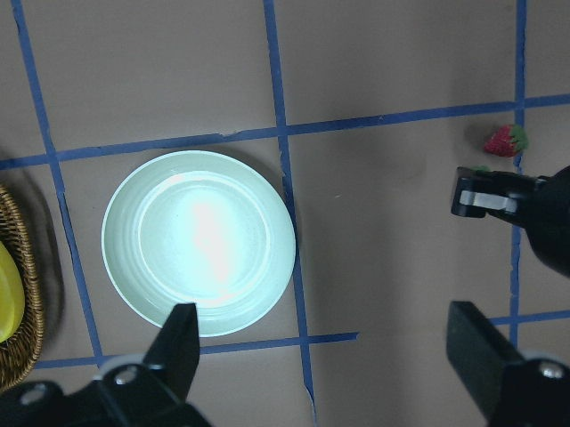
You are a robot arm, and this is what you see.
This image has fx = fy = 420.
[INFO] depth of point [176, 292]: 45.3 cm
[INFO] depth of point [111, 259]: 43.1 cm
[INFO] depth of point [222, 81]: 41.0 cm
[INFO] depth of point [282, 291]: 43.5 cm
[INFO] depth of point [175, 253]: 44.5 cm
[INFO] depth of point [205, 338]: 47.5 cm
